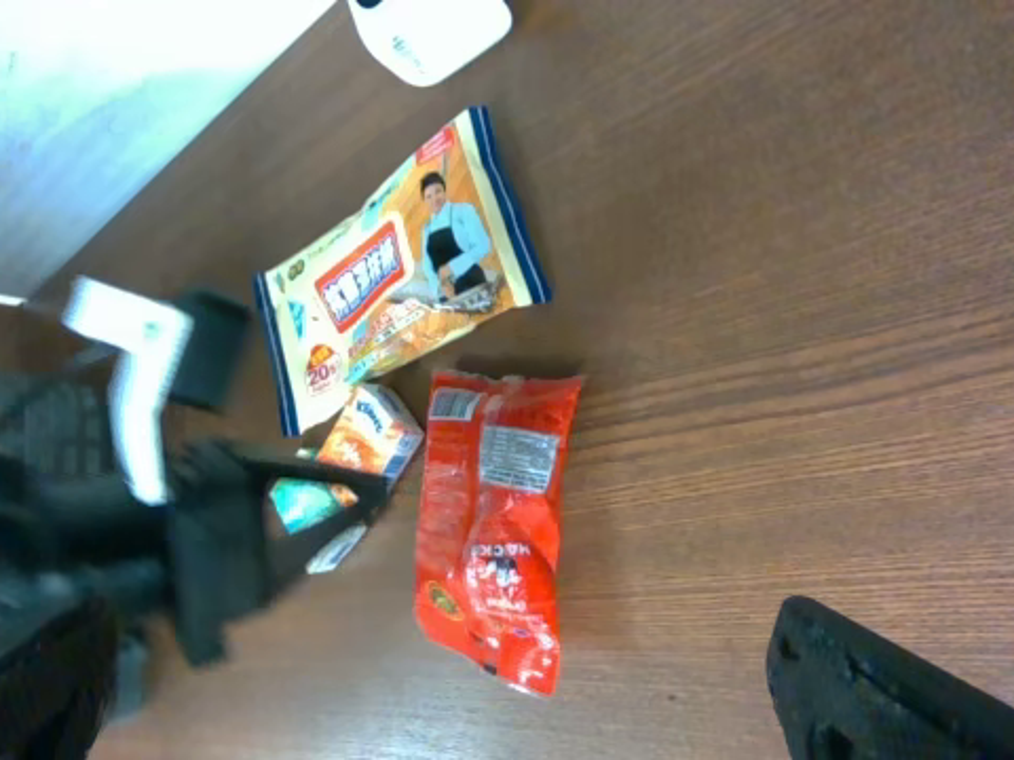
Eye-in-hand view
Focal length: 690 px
What is the distance between the camera and the packet near (425, 264) (centimetres)? Reply in plain English.
Answer:
The packet near (425, 264) is at a depth of 41.9 centimeters.
Estimate the actual length of the orange pack near (499, 421). Measure in centimetres. Reply in plain English.
Answer:
The actual length of the orange pack near (499, 421) is close to 15.7 centimeters.
Give me the range from the camera to the orange pack near (499, 421). Measure in centimetres. Reply in plain English.
Answer:
The depth of the orange pack near (499, 421) is 36.6 centimeters.
